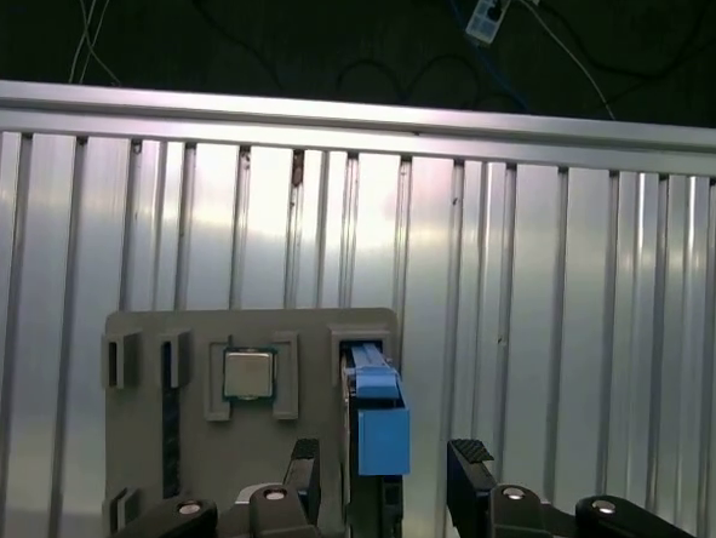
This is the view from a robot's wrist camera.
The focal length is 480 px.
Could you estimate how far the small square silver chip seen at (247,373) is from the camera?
32.7 cm.
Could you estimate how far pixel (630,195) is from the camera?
36.5 cm.
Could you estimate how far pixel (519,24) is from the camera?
122.5 cm.
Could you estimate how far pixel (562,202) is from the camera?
36.6 cm.
